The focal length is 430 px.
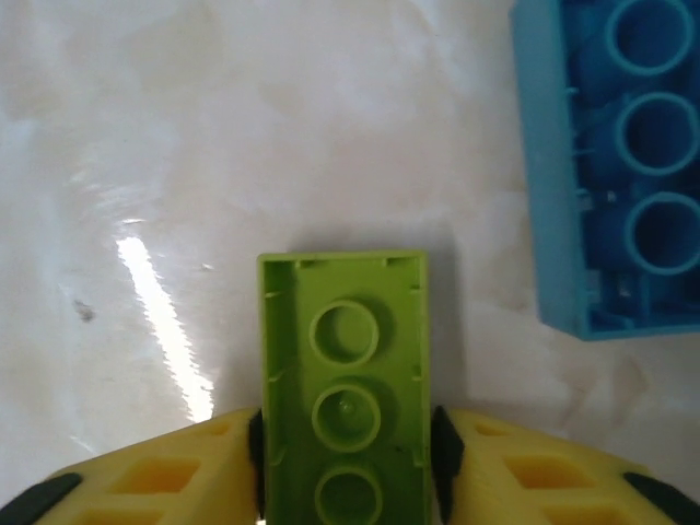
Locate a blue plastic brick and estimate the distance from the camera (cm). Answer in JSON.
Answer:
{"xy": [613, 164], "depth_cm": 7.1}

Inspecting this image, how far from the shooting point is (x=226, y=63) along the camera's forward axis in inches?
3.74

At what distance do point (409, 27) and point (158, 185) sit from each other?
65 millimetres

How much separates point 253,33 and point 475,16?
4.8 centimetres

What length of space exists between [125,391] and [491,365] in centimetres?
8.2

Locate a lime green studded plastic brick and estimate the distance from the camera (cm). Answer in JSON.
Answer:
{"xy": [345, 384], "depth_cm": 8.4}

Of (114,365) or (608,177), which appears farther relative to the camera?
(114,365)

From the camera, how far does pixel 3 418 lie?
10.0 centimetres

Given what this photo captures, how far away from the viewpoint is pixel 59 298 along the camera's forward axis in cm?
9.8

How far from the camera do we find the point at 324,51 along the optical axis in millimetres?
93

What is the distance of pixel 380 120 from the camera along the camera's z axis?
9.3 centimetres

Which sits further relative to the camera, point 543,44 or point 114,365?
point 114,365

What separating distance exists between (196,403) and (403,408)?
47 millimetres

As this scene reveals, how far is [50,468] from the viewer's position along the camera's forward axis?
0.326ft

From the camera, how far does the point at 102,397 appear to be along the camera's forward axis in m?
0.098

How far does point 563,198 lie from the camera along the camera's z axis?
0.071 m

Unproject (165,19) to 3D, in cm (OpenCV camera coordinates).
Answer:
(-4.1, -5.6, 9.6)

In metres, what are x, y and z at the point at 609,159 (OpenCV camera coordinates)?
(0.043, -0.018, 0.071)
